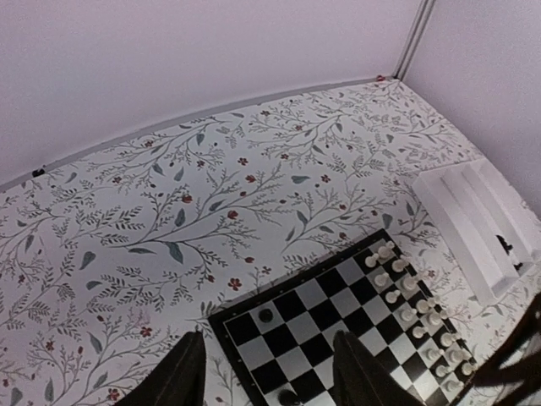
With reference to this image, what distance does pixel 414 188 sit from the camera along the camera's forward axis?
1.606ft

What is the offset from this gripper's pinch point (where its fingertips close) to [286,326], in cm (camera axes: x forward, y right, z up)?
(22.0, 2.2, -9.5)

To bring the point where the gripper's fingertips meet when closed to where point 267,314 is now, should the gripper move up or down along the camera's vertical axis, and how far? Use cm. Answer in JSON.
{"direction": "down", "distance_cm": 8.2}

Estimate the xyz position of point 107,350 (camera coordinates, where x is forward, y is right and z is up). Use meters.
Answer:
(0.277, -0.192, -0.181)

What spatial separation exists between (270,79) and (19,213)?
0.563m

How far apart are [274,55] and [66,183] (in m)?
0.472

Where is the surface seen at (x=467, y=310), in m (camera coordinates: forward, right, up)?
(0.358, 0.316, -0.176)

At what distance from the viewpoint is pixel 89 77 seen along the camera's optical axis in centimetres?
37.8

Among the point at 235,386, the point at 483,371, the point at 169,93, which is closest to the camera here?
the point at 483,371

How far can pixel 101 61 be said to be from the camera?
371mm

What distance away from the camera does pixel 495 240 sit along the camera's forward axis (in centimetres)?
41.5

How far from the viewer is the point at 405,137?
0.591 metres

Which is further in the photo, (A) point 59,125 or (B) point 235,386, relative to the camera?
(A) point 59,125

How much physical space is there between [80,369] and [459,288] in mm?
552

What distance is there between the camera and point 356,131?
0.574m

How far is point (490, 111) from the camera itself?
0.599 metres

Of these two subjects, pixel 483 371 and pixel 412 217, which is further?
pixel 412 217

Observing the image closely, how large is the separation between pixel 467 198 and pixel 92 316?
65.8 centimetres

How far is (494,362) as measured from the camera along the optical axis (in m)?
0.135

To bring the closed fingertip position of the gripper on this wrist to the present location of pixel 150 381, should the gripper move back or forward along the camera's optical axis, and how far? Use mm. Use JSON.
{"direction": "back", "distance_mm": 34}

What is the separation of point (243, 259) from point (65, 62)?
0.407m

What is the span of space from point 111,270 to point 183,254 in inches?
4.05

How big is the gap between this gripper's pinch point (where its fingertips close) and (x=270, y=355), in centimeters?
23.1

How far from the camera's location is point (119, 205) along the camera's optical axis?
399 mm

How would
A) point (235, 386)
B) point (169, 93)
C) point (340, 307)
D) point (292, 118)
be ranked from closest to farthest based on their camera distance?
point (235, 386)
point (340, 307)
point (169, 93)
point (292, 118)

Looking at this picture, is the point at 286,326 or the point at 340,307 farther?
the point at 340,307

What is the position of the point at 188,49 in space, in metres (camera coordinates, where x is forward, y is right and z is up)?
(0.445, -0.138, 0.261)
